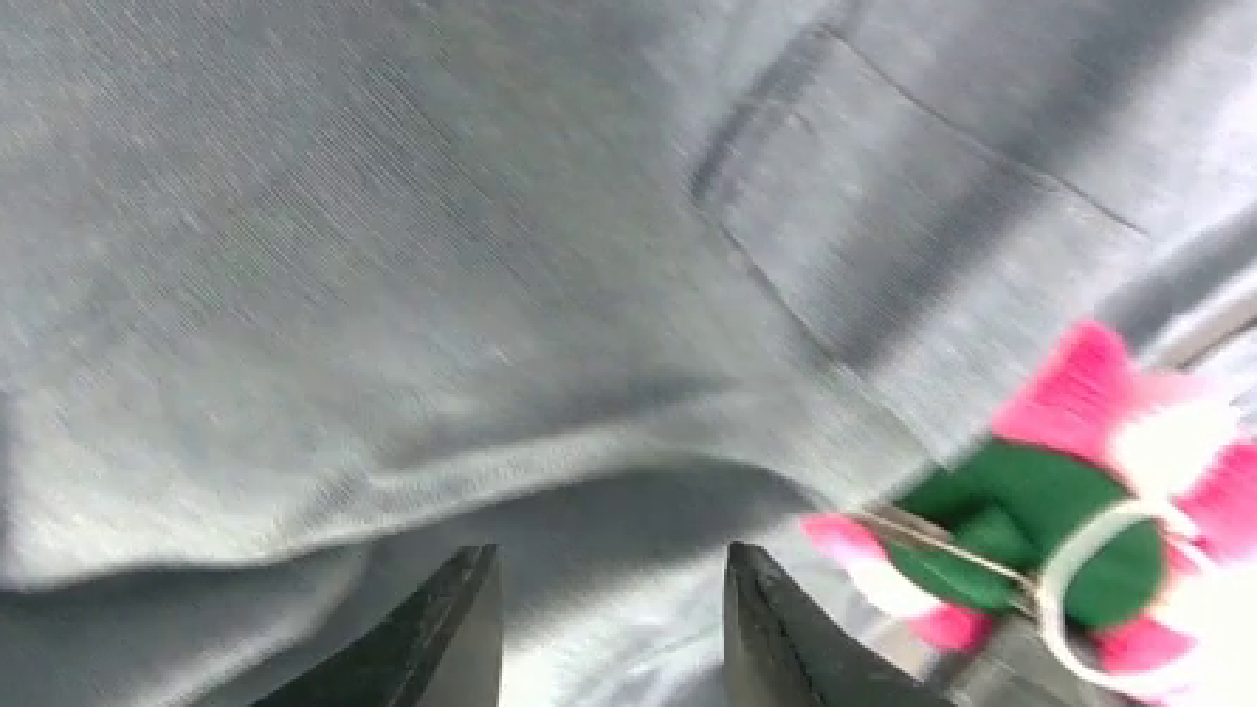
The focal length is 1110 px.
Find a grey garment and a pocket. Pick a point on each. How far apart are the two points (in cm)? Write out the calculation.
Grey garment: pixel (345, 167), depth ≈ 11.9 cm
Pocket: pixel (934, 260), depth ≈ 13.5 cm
Gap across the image ≈ 6.9 cm
Depth gap = 13.5 − 11.9 = 1.6 cm
Distance = √(gap across the image² + depth gap²) = √(6.9² + 1.6²) = 7.1 cm
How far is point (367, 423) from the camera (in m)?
0.151
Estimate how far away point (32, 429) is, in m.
0.131
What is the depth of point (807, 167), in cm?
13.1
